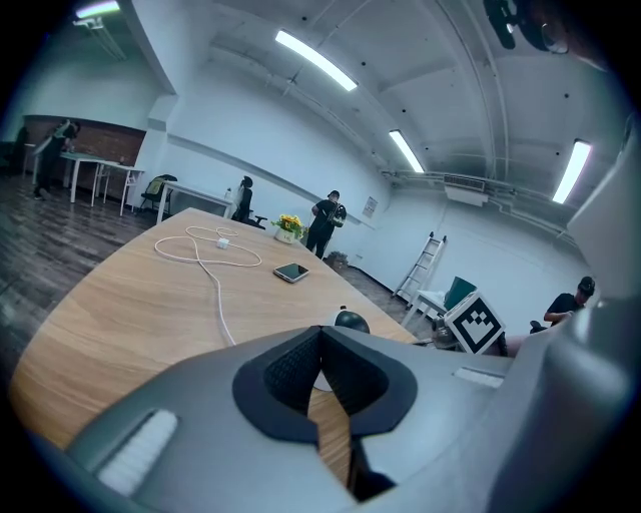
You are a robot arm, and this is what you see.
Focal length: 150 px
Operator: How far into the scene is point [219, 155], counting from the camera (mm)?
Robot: Roughly 2177 mm from the viewpoint.
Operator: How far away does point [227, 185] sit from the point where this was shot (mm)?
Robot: Approximately 2474 mm.
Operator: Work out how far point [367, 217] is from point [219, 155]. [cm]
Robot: About 392.7 cm apart.
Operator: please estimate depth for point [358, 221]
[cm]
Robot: 422.1 cm, roughly.
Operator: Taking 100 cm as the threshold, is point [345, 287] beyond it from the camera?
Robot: No.
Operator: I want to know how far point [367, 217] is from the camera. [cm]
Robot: Roughly 430.8 cm from the viewpoint.
